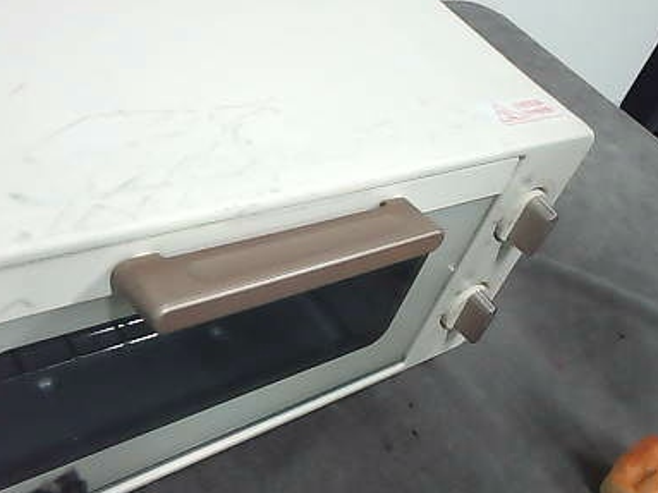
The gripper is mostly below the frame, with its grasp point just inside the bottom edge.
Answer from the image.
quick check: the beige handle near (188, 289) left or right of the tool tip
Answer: left
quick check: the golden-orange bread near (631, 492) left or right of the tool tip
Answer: right
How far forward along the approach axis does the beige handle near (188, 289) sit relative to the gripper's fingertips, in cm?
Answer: 13.5 centimetres
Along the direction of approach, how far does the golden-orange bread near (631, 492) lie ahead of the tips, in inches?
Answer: 12.6 inches
